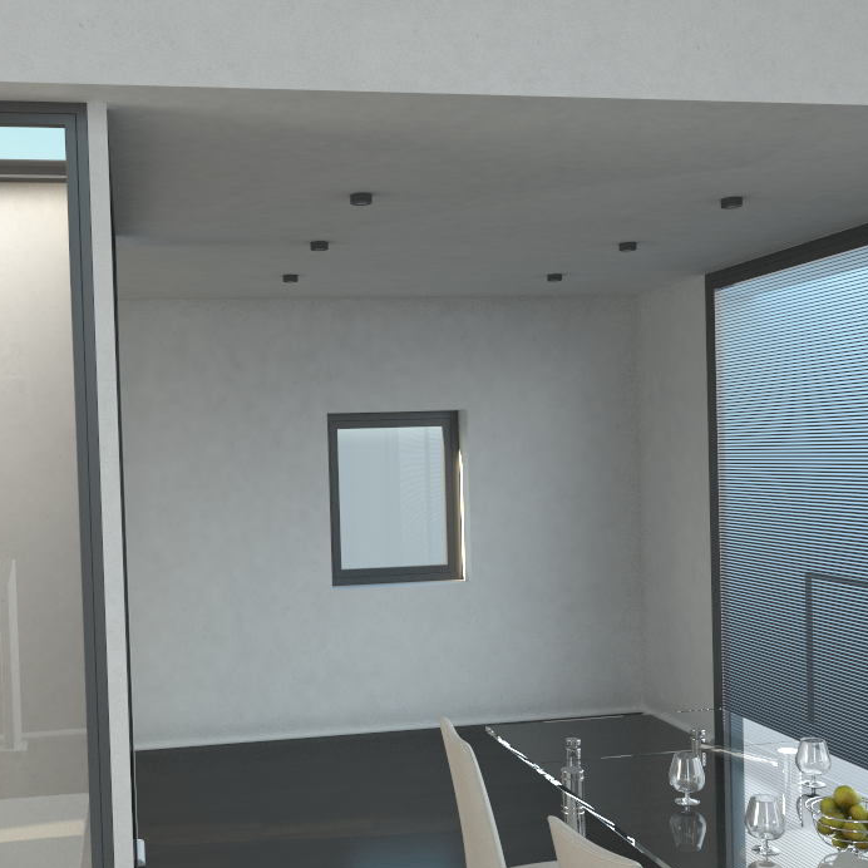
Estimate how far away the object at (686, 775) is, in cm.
315.4
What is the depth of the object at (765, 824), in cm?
276.2
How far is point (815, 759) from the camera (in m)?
3.226
